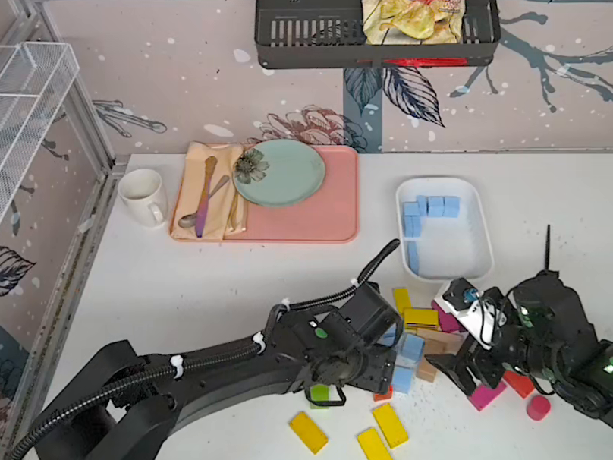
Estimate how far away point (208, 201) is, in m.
1.137
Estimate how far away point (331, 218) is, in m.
1.107
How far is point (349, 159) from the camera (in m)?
1.220
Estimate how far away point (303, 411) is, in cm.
86.5
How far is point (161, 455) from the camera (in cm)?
44.8
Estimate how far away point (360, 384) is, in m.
0.764
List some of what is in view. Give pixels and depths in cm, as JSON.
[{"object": "yellow block", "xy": [378, 456], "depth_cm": 82.6}, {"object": "yellow block", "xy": [393, 429], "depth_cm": 85.0}, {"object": "yellow block", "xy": [315, 440], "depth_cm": 83.9}, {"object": "purple handled spoon", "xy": [211, 162], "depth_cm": 121.1}]
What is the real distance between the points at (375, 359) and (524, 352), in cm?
20.6
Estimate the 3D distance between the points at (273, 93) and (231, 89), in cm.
8.6
